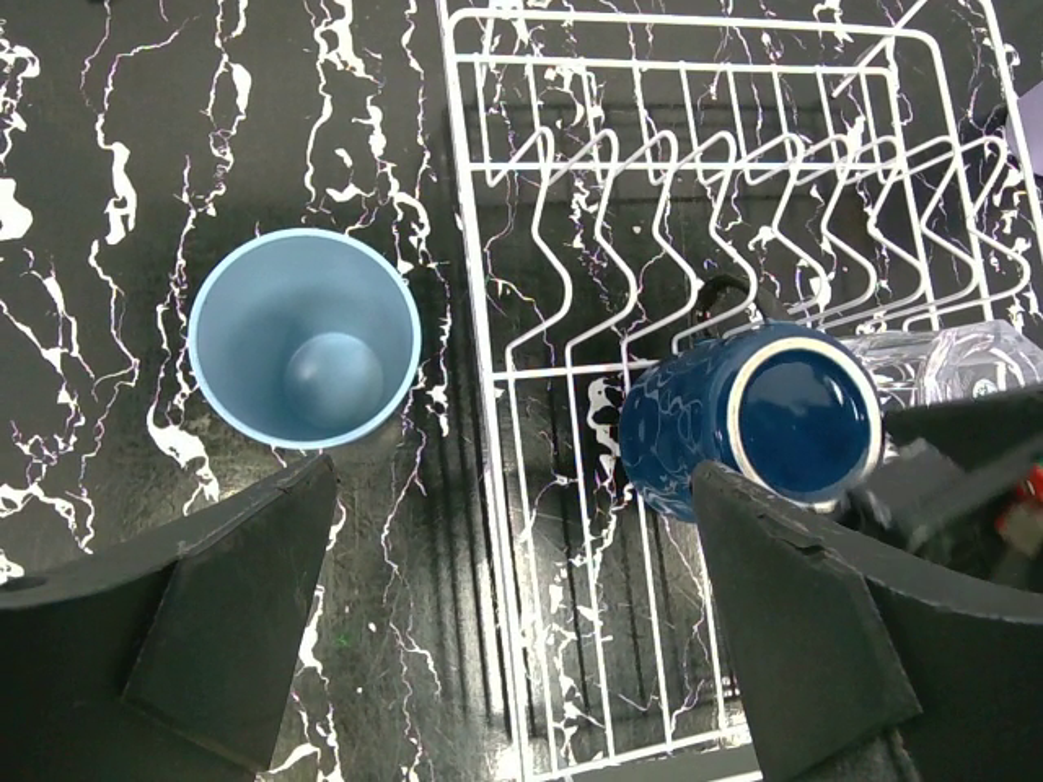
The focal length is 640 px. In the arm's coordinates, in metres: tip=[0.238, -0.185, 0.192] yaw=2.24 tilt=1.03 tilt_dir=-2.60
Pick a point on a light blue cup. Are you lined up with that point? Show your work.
Light blue cup: at (305, 321)
Where the gripper would land, going straight down: (445, 487)
Gap right in the image ≈ -0.070 m
Gap up in the image ≈ 0.076 m
Image right, in the arm's axes = (cos(yaw), sin(yaw)) = (cos(2.24), sin(2.24)) = (-0.620, 0.784)
Image up, in the arm's axes = (-sin(yaw), cos(yaw)) = (-0.784, -0.620)
Move = gap right * image right + gap up * image up = -0.070 * (-0.620, 0.784) + 0.076 * (-0.784, -0.620) = (-0.016, -0.102) m
New position = tip + move = (0.238, -0.185) + (-0.016, -0.102) = (0.222, -0.287) m
Distance to move = sqrt((-0.016)^2 + (-0.102)^2) = 0.103 m
Lined up (within 0.02 m)? 0.103 >= 0.02, so no
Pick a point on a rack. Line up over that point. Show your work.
Rack: at (776, 162)
Where the gripper would land, going straight down: (445, 487)
Gap right in the image ≈ 0.197 m
Gap up in the image ≈ 0.201 m
Image right, in the arm's axes = (cos(yaw), sin(yaw)) = (cos(2.24), sin(2.24)) = (-0.620, 0.784)
Image up, in the arm's axes = (-sin(yaw), cos(yaw)) = (-0.784, -0.620)
Move = gap right * image right + gap up * image up = 0.197 * (-0.620, 0.784) + 0.201 * (-0.784, -0.620) = (-0.280, 0.030) m
New position = tip + move = (0.238, -0.185) + (-0.280, 0.030) = (-0.042, -0.155) m
Distance to move = sqrt((-0.280)^2 + 0.030^2) = 0.282 m
Lined up to begin with (within 0.02 m)? 0.282 >= 0.02, so no
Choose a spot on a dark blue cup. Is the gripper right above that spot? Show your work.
Dark blue cup: at (773, 399)
Where the gripper would land, going straight down: (445, 487)
Gap right in the image ≈ 0.118 m
Gap up in the image ≈ 0.034 m
Image right, in the arm's axes = (cos(yaw), sin(yaw)) = (cos(2.24), sin(2.24)) = (-0.620, 0.784)
Image up, in the arm's axes = (-sin(yaw), cos(yaw)) = (-0.784, -0.620)
Move = gap right * image right + gap up * image up = 0.118 * (-0.620, 0.784) + 0.034 * (-0.784, -0.620) = (-0.100, 0.071) m
New position = tip + move = (0.238, -0.185) + (-0.100, 0.071) = (0.138, -0.114) m
Distance to move = sqrt((-0.100)^2 + 0.071^2) = 0.123 m
Lined up (within 0.02 m)? 0.123 >= 0.02, so no
